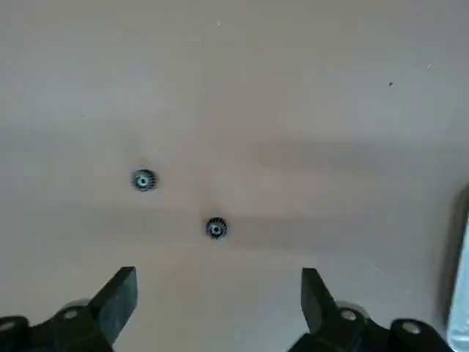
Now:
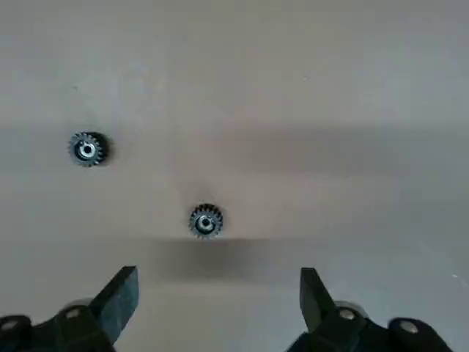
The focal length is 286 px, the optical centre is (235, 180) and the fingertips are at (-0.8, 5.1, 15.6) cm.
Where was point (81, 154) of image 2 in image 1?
[139, 184]
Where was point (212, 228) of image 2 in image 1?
[221, 233]
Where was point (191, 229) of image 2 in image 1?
[206, 234]
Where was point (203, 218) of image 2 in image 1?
[215, 227]
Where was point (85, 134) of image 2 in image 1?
[140, 171]
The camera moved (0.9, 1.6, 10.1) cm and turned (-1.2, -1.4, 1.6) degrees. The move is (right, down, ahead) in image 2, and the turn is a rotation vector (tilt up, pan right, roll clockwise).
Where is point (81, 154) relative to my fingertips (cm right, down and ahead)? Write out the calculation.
Same point in image 1: (139, 184)
Lens distortion: small
Without the rotation = (139, 184) rotated by (1.2, 1.4, -1.6) degrees = (147, 181)
Disparity in x = 147 − 81 = 66 px
Pixels from centre = 147 − 235 = -88 px
Depth = (focal length × move right − pixels from centre × move ahead) ÷ disparity = (286 × 0.9 − (-88) × 10.1) ÷ 66 = (257.4 − (-888.8)) ÷ 66 = 1146.2 ÷ 66 = 17.4 cm
Right of the camera = (x − centre x) × depth ÷ focal length = (81 − 235) × 17.4 ÷ 286 = -9.4 cm
Down from the camera = (y − centre y) × depth ÷ focal length = (154 − 180) × 17.4 ÷ 286 = -1.6 cm
From the fingertips = (right, down, depth) − fingertips = (-9.4, -1.6, 17.4) − (-0.8, 5.1, 15.6) = (-8.6, -6.7, 1.8) cm
Between the fingers? no
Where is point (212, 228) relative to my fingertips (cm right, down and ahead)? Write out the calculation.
Same point in image 1: (221, 233)
Lens distortion: small
Without the rotation = (221, 233) rotated by (1.2, 1.4, -1.6) degrees = (229, 227)
Disparity in x = 229 − 212 = 17 px
Pixels from centre = 229 − 235 = -6 px
Depth = (focal length × move right − pixels from centre × move ahead) ÷ disparity = (286 × 0.9 − (-6) × 10.1) ÷ 17 = (257.4 − (-60.6)) ÷ 17 = 318 ÷ 17 = 18.7 cm
Right of the camera = (x − centre x) × depth ÷ focal length = (212 − 235) × 18.7 ÷ 286 = -1.5 cm
Down from the camera = (y − centre y) × depth ÷ focal length = (228 − 180) × 18.7 ÷ 286 = 3.1 cm
From the fingertips = (right, down, depth) − fingertips = (-1.5, 3.1, 18.7) − (-0.8, 5.1, 15.6) = (-0.7, -2.0, 3.1) cm
Between the fingers? no
